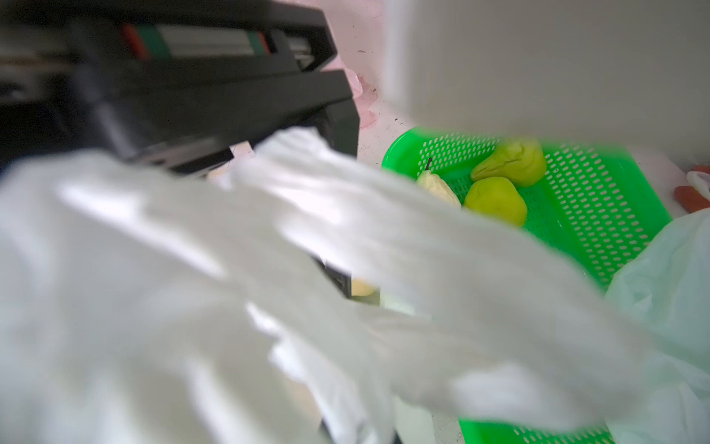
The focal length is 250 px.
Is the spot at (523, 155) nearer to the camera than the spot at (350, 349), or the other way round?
The spot at (350, 349).
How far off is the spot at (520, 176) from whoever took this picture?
32.0 cm.
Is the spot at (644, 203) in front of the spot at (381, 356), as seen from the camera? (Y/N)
N.
